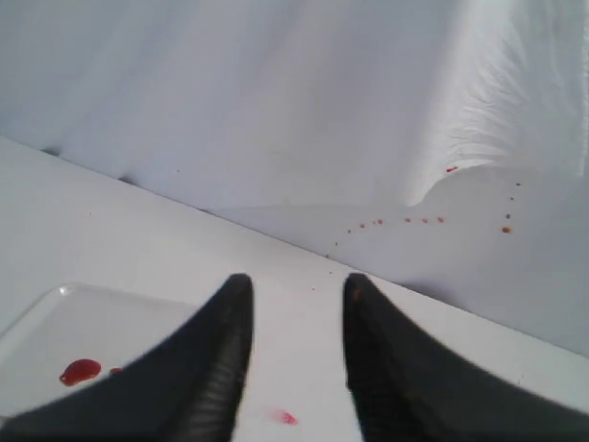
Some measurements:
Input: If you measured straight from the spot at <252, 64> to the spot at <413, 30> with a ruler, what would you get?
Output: 23.8 cm
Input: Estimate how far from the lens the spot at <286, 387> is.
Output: 53.5 cm
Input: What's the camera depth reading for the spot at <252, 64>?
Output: 66.4 cm
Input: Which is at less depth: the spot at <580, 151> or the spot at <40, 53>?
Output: the spot at <580, 151>
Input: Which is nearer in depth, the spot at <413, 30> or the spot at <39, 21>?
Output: the spot at <413, 30>
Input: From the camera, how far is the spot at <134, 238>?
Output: 74.9 cm
